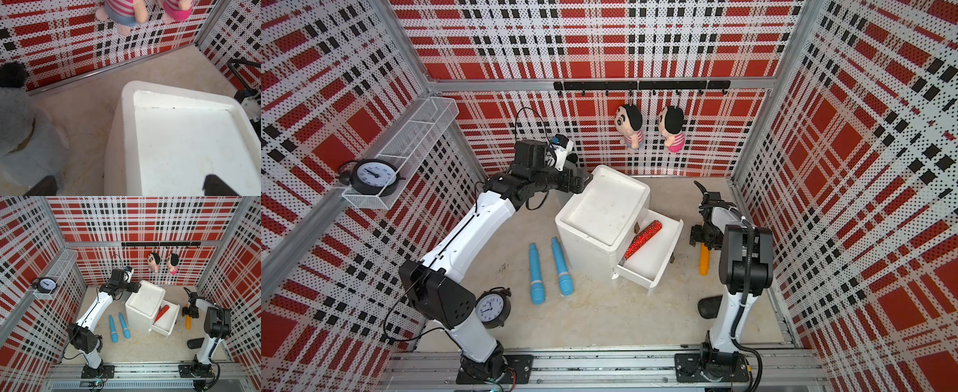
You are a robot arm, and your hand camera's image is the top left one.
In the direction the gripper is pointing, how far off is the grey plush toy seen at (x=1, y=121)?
0.112 meters.
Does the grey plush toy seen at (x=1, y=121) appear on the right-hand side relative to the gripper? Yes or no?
No.
